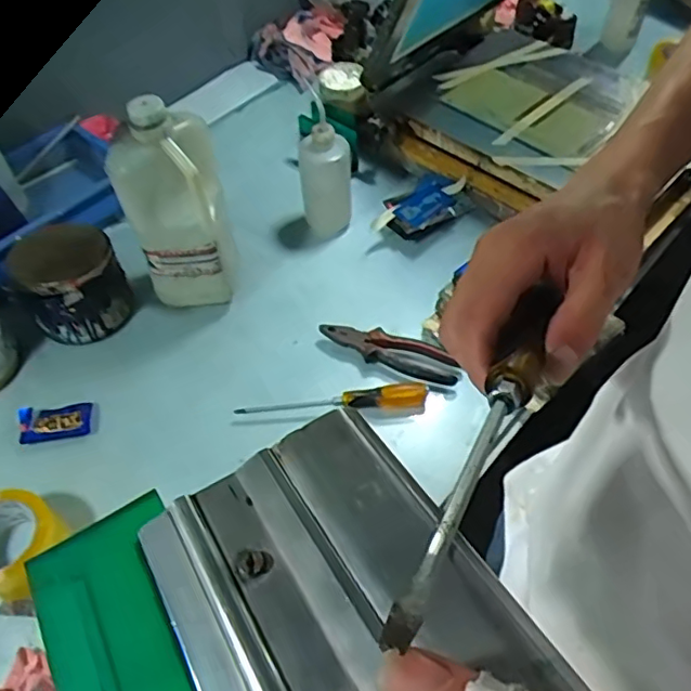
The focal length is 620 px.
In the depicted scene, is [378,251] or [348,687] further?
[378,251]

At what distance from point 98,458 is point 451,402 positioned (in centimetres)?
45.0

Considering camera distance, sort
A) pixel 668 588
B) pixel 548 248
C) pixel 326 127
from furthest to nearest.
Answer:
1. pixel 326 127
2. pixel 548 248
3. pixel 668 588

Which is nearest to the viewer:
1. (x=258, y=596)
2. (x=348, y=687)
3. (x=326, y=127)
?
(x=348, y=687)

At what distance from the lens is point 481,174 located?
3.169 feet

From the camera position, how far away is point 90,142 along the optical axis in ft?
3.616

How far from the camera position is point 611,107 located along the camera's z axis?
1.039 metres

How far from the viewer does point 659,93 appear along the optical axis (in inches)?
14.79

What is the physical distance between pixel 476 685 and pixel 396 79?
3.886 feet

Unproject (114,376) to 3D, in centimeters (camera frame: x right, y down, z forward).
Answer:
(-31.1, 4.1, 84.0)

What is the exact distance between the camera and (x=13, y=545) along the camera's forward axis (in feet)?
2.356

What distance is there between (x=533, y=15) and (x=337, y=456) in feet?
4.069

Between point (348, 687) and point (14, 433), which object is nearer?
point (348, 687)

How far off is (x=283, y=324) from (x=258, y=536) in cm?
69.7

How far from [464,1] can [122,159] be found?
2.083 ft

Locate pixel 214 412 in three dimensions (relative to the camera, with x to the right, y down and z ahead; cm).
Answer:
(-16.7, 8.5, 80.0)

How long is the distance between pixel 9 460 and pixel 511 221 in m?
0.711

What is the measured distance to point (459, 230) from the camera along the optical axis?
3.180 ft

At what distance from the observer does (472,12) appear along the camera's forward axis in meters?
1.099

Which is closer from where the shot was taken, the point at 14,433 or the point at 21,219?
the point at 14,433

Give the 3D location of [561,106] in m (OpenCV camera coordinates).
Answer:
(0.353, -0.390, 1.021)

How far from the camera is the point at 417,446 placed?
0.769 m

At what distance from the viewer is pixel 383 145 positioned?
1021 mm
